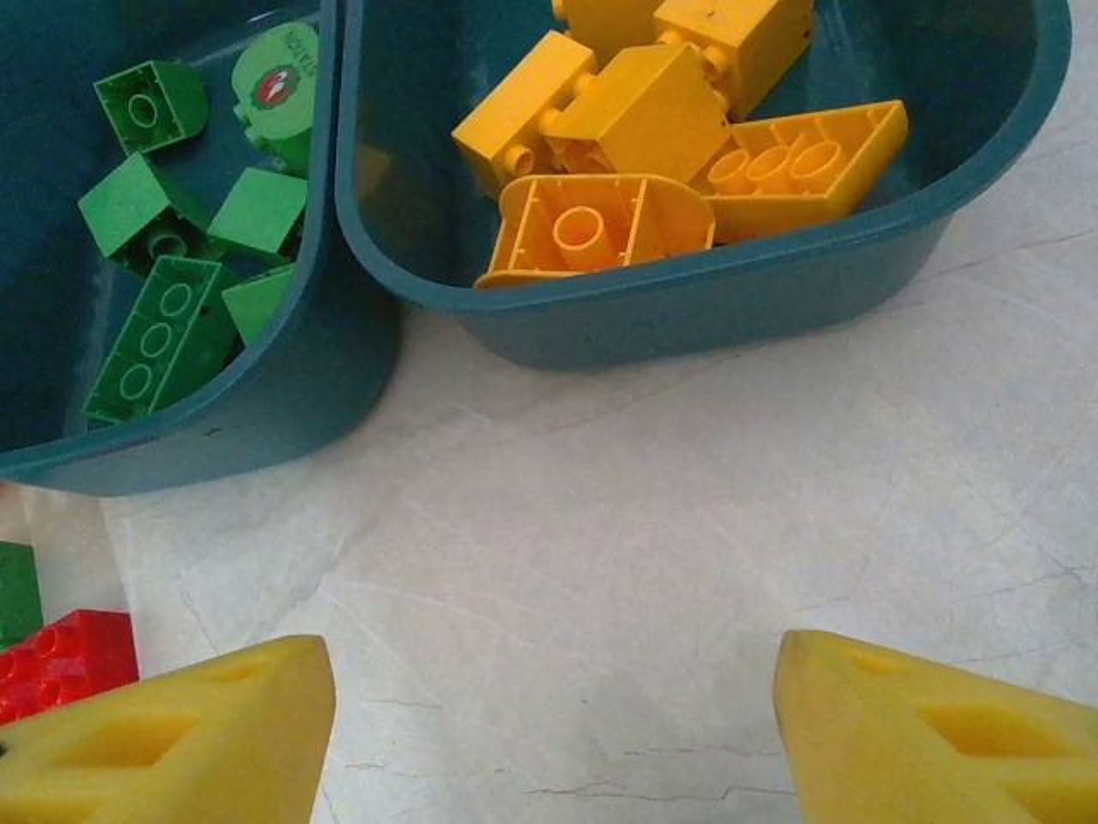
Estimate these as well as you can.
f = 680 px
Determine whether the green lego near x=155, y=102 is narrower than 0.02 meters.
no
Estimate the distance from the camera to the green lego near x=155, y=102.
0.287 meters
Which is nearer to the camera, would you say: the teal container near x=978, y=67 or the yellow brick near x=501, y=141?
the teal container
